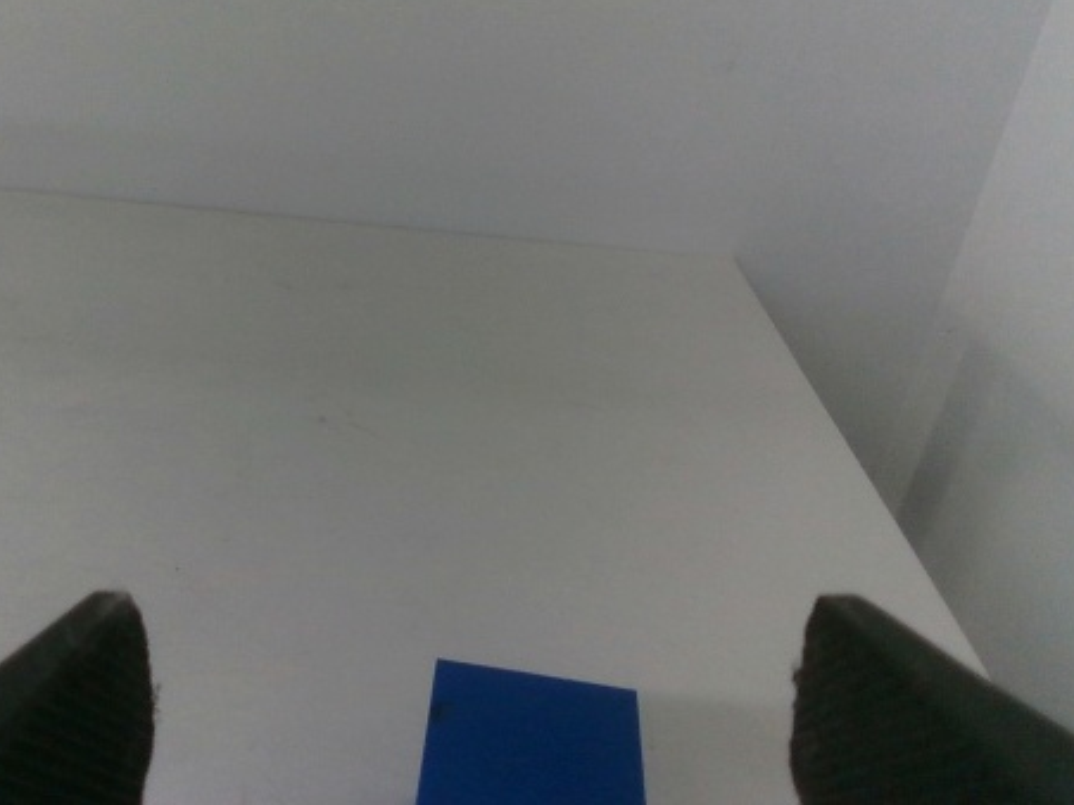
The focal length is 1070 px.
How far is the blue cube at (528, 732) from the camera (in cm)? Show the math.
Physical size ~ 5.1 cm
Edges: (426, 732), (640, 732)
Size in the image = 640 - 426 = 214 px
Distance = focal length * physical size / size in the image = 1070 * 5.1 / 214 = 25.5 cm
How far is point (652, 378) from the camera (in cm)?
51.5
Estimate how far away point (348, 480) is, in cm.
41.2
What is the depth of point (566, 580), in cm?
37.6
